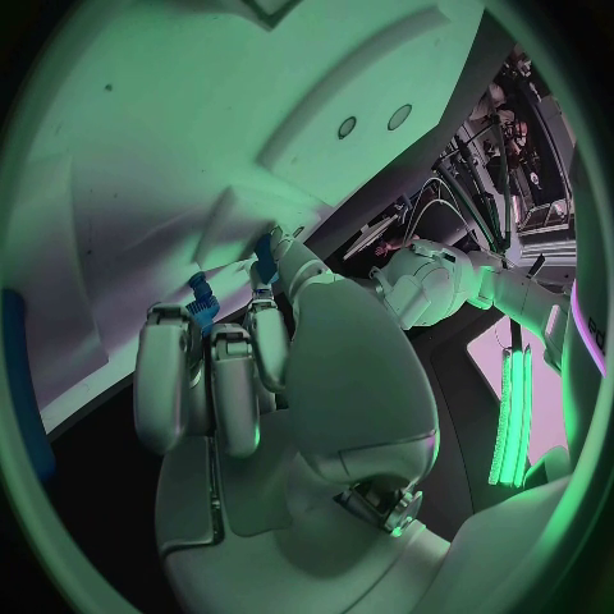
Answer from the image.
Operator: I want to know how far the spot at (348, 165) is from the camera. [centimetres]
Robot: 10.9 centimeters
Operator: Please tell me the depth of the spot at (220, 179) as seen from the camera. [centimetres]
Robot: 6.4 centimeters
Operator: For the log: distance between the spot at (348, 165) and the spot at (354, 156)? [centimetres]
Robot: 0.8 centimeters
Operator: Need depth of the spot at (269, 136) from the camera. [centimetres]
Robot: 6.1 centimeters
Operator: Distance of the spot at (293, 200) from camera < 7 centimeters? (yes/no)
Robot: no
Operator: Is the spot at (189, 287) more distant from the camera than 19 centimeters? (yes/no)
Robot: no
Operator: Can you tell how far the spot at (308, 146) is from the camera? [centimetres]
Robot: 7.0 centimeters
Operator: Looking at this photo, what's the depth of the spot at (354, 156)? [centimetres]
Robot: 10.2 centimeters
